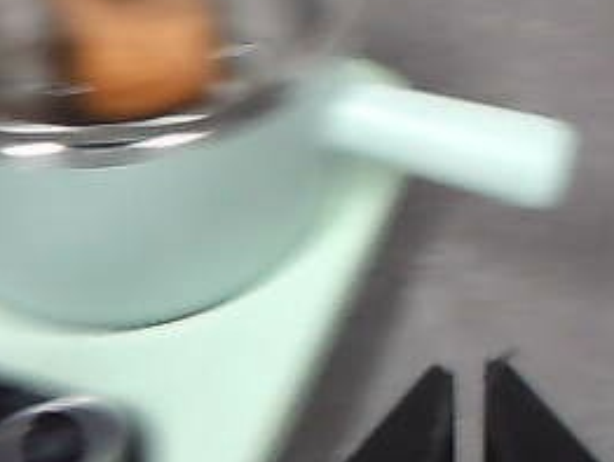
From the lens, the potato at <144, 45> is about 359 mm away.
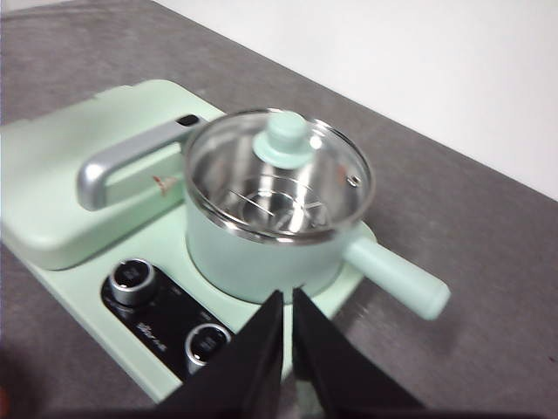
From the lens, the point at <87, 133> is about 403 mm away.
